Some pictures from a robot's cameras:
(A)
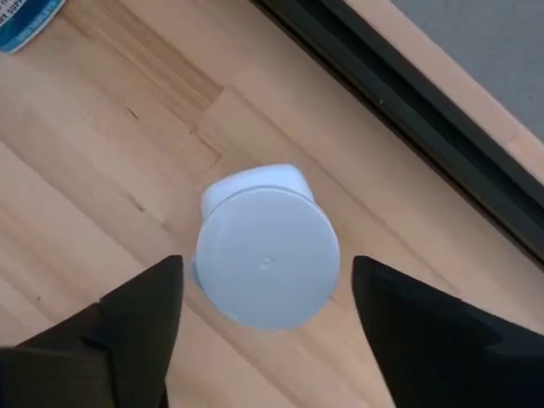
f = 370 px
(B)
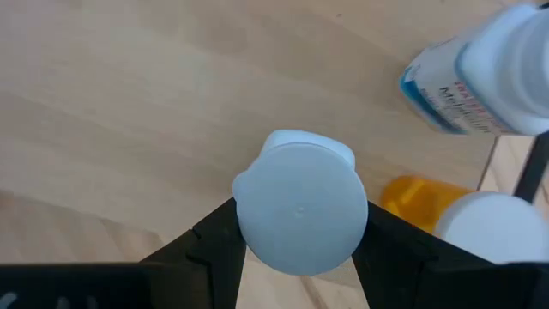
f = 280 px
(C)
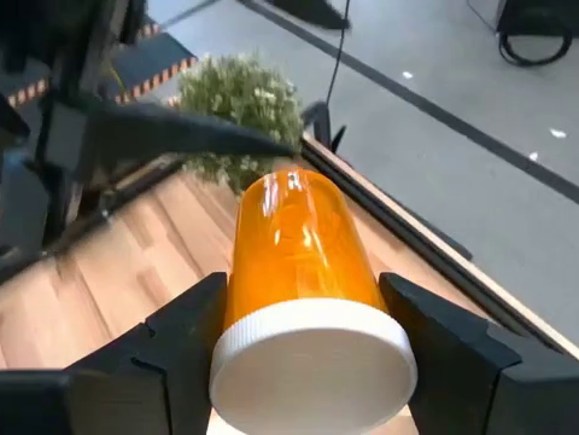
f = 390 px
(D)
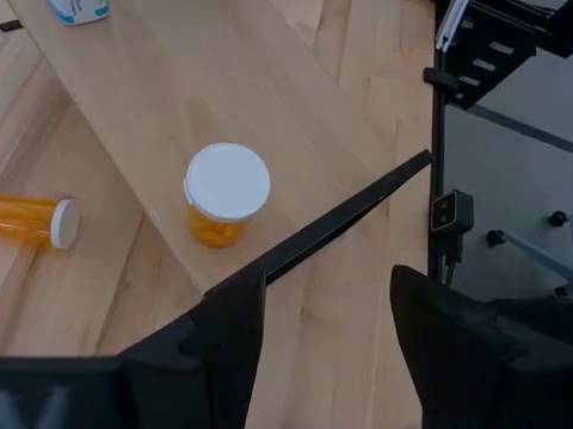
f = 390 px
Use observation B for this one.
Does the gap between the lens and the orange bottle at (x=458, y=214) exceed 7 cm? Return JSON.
{"answer": true}

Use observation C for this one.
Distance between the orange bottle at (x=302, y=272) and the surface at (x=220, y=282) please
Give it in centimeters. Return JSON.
{"answer_cm": 2.1}

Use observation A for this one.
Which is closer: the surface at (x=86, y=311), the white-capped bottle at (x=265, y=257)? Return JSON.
{"answer": "surface at (x=86, y=311)"}

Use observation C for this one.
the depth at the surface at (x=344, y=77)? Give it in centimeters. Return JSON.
{"answer_cm": 207.0}

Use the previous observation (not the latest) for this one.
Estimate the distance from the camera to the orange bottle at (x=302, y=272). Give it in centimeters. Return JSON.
{"answer_cm": 9.2}

